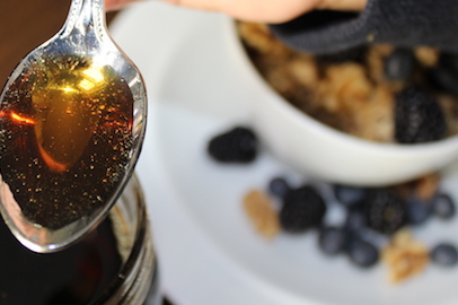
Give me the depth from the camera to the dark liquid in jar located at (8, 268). 30.0 centimetres
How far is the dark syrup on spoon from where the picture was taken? 28.5 centimetres
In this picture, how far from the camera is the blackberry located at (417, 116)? 38.4 centimetres
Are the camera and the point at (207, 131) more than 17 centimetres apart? Yes
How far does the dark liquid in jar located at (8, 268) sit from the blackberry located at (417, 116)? 16.7 centimetres
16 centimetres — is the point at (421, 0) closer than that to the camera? No
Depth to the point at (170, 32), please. 42.4 centimetres
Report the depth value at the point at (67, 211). 27.4 centimetres
